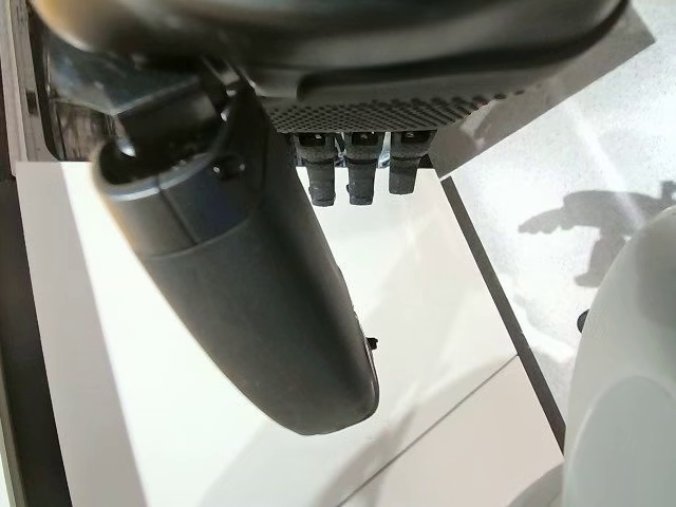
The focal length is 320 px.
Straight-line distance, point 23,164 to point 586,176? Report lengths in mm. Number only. 941
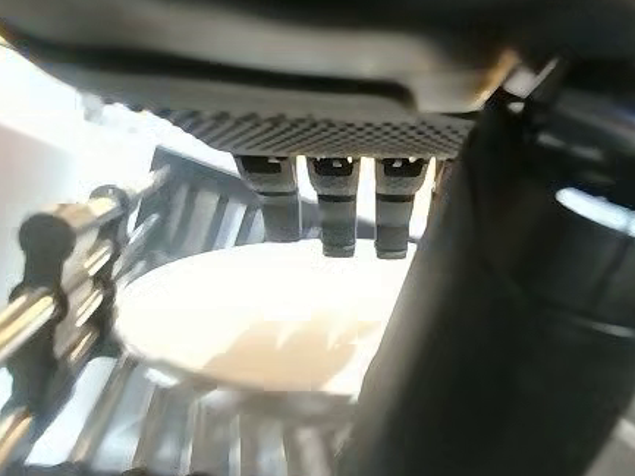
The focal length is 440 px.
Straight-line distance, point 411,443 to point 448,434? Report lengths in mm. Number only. 6
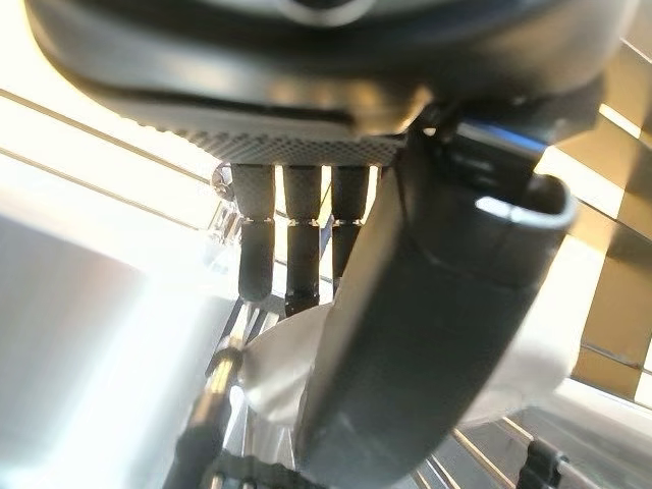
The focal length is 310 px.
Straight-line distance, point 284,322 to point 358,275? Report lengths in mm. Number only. 59
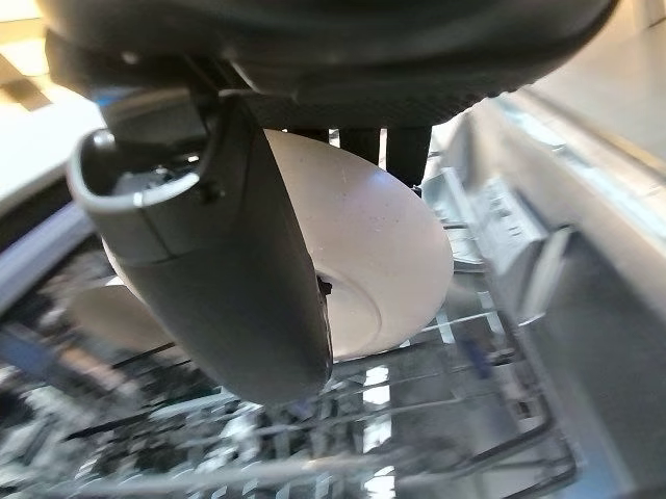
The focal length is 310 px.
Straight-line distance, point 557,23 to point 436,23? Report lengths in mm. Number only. 21
